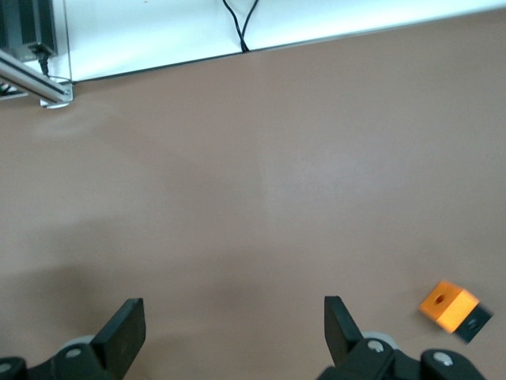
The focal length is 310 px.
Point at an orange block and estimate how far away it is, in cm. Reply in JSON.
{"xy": [448, 304], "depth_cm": 53.9}
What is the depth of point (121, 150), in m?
0.686
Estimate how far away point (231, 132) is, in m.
0.663
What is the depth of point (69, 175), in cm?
69.4
